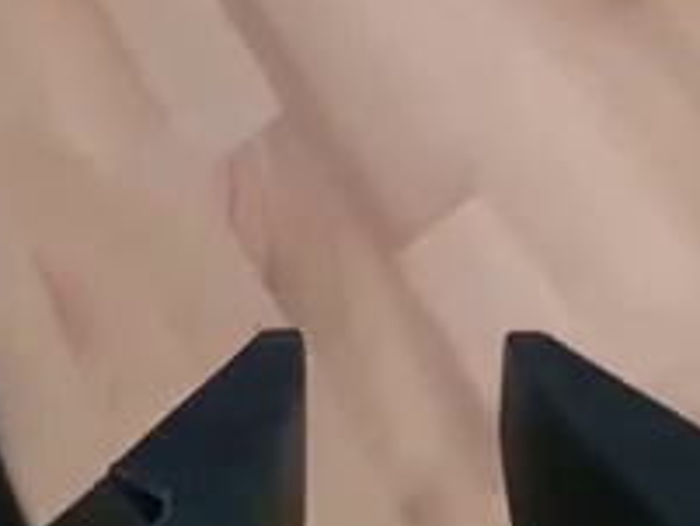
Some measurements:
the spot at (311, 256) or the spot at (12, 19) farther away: the spot at (12, 19)
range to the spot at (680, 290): 388 mm
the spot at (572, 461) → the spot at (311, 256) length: 361 mm
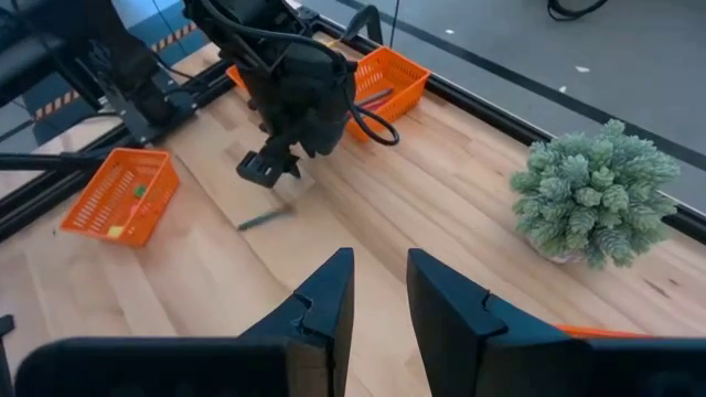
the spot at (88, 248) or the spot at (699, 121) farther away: the spot at (699, 121)
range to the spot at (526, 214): 376 mm
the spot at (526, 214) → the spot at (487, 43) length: 1847 mm
